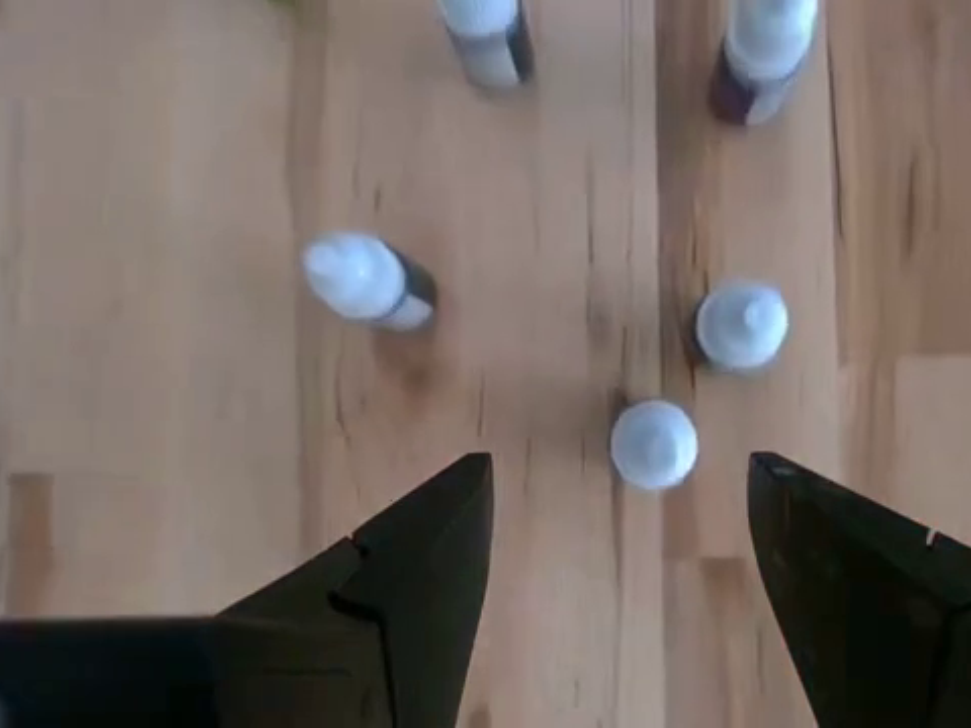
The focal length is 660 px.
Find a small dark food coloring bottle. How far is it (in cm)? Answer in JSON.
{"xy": [488, 61], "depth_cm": 15.5}
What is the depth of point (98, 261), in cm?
17.7
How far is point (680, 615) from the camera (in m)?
0.162
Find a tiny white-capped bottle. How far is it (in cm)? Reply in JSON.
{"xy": [367, 282], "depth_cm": 13.1}
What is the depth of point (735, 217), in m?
0.167
